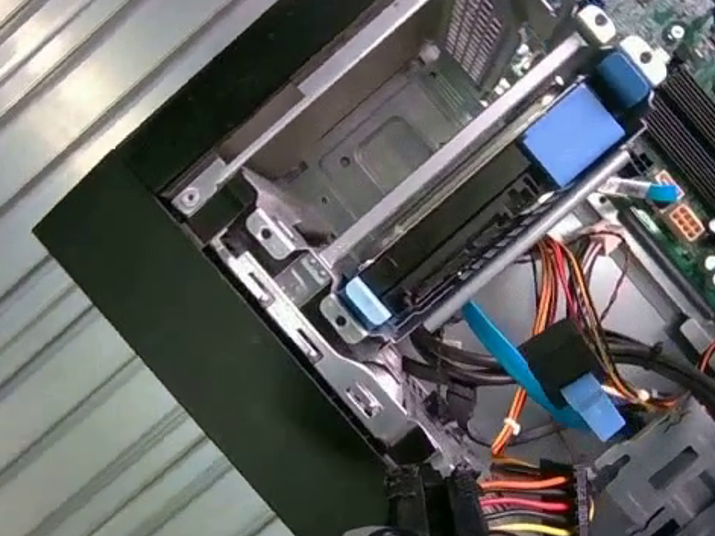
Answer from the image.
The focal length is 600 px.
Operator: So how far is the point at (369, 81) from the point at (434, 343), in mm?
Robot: 135 mm
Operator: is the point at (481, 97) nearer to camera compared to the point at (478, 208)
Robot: No
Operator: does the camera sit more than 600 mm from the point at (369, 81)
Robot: No
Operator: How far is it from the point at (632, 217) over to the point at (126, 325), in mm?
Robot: 267 mm
